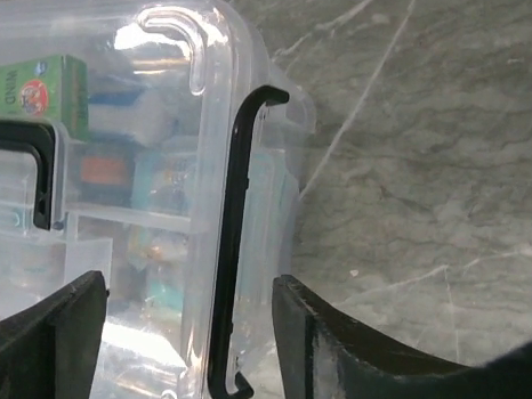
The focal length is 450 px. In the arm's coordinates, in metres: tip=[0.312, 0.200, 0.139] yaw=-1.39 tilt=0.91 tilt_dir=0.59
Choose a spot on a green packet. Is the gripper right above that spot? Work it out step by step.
Green packet: pixel (46, 87)
Spot straight below the gripper: (196, 276)
Error right in the picture ≈ -0.066 m
Error up in the picture ≈ 0.068 m
Picture right, in the arm's axes = (cos(yaw), sin(yaw)) = (cos(-1.39), sin(-1.39)) = (0.180, -0.984)
Picture up, in the arm's axes = (-sin(yaw), cos(yaw)) = (0.984, 0.180)
Move = error right * picture right + error up * picture up = -0.066 * (0.180, -0.984) + 0.068 * (0.984, 0.180) = (0.055, 0.077) m
Goal = tip + move = (0.312, 0.200) + (0.055, 0.077) = (0.367, 0.277) m
Length of the move = sqrt(0.055^2 + 0.077^2) = 0.095 m
Lined up (within 0.02 m)? 0.095 >= 0.02, so no
